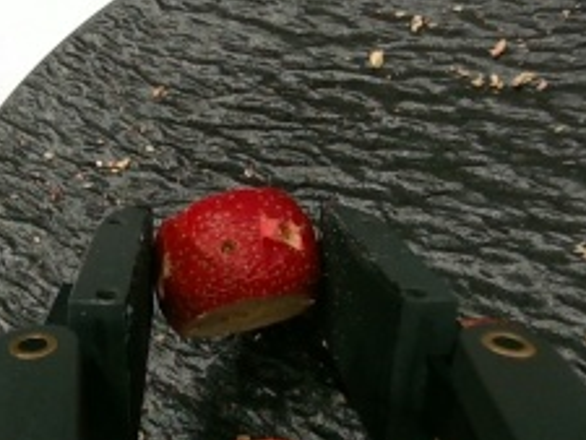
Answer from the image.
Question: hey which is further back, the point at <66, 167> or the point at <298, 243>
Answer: point at <66, 167>

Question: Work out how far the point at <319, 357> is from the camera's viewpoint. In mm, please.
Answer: 117

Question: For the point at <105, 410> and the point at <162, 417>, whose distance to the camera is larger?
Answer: point at <162, 417>

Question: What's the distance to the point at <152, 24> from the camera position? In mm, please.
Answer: 167

